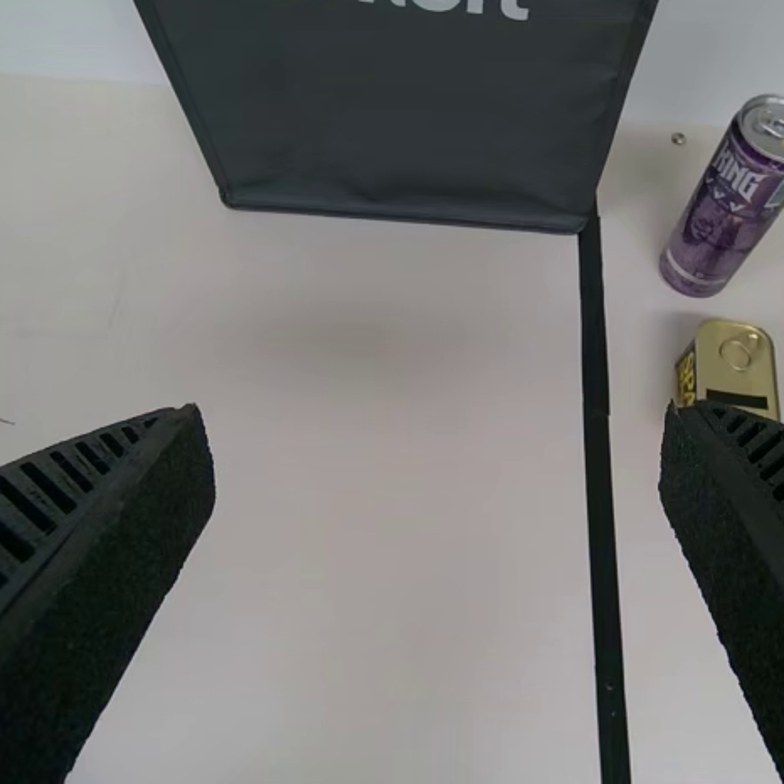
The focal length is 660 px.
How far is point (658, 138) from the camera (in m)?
0.60
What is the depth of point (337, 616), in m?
0.40
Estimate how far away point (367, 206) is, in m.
0.53
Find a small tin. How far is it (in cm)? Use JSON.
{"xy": [727, 364], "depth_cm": 44.9}
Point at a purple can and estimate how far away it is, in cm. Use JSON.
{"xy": [776, 137], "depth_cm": 39.6}
